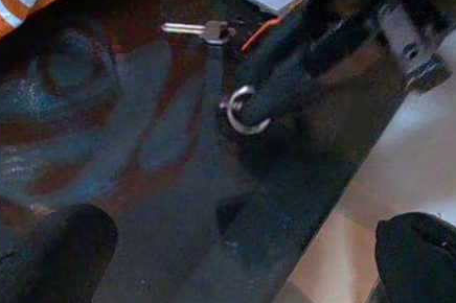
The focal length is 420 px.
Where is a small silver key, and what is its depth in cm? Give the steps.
Location: (217, 32)
Opposite edges: (168, 32), (234, 32)
Size in pixels = 234 - 168 = 66 px
Actual size: about 4.2 cm
Distance = focal length * actual size / size in pixels = 420 * 4.2 / 66 = 26.7 cm
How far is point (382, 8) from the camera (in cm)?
15.5
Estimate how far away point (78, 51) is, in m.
0.265
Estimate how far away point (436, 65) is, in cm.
15.9
